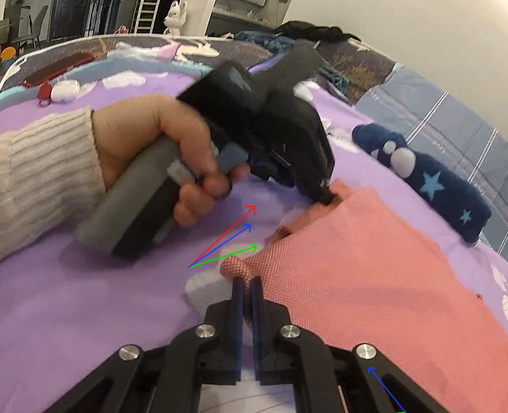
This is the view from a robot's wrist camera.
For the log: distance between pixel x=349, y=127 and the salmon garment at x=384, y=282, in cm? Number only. 56.1
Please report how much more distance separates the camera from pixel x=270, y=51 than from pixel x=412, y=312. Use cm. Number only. 77.7
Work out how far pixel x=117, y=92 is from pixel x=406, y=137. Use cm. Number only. 97.8
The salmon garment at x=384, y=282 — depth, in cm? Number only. 16.7
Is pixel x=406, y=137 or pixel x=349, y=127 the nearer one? pixel x=349, y=127
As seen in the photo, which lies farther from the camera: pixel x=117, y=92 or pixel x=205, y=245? pixel x=117, y=92
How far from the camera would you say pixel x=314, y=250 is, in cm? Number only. 16.5
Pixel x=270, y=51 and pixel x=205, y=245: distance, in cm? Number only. 105.9
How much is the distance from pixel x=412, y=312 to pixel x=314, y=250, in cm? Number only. 10.8
